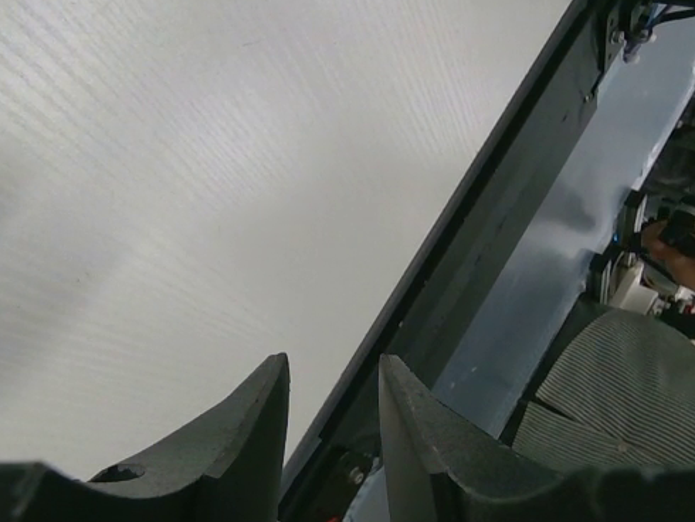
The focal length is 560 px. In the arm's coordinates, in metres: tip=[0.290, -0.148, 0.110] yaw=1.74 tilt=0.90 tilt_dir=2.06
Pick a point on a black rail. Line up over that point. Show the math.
Black rail: at (477, 237)
Going straight down, the gripper lands at: (121, 250)
Offset right in the image ≈ 0.297 m
Offset up in the image ≈ -0.124 m (as if seen from straight overhead; perspective puts the point's pixel above the landing spot)
Image right, in the arm's axes = (cos(yaw), sin(yaw)) = (cos(1.74), sin(1.74)) = (-0.168, 0.986)
Image up, in the arm's axes = (-sin(yaw), cos(yaw)) = (-0.986, -0.168)
Move = offset right · image right + offset up · image up = 0.297 · (-0.168, 0.986) + (-0.124) · (-0.986, -0.168) = (0.072, 0.314) m
Goal = tip + move = (0.290, -0.148) + (0.072, 0.314) = (0.362, 0.166) m
Length of the move = √(0.072² + 0.314²) = 0.322 m
Lined up to begin with (within 0.02 m)? 0.322 ≥ 0.02, so no
